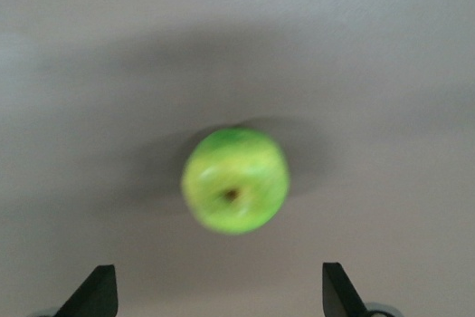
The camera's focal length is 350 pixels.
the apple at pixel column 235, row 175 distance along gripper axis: 0.10 metres
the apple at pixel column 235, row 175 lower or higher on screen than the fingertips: higher
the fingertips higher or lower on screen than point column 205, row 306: higher
